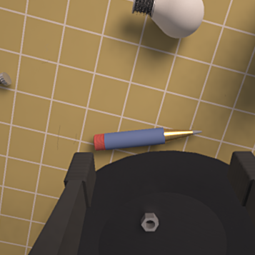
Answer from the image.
[request] What distance is the marker from the robot's fingertips, in meters? Tell me briefly.
[reply] Estimated at 0.108 m.
[request] Check the distance from my fingertips to the nut. In meters, please. Tell me briefly.
[reply] Something like 0.168 m.
[request] left or right for the bulb
Answer in a sentence.
[reply] It's right for the bulb.
[request] how far is the bulb in front of gripper along the direction its pointing
In meters, please. Tell me briefly.
[reply] 0.105 m in the pointing direction.
[request] Self-check: in my camera frame, up or down to aim at the bulb? Answer in a sentence.
[reply] The gripper should go up.
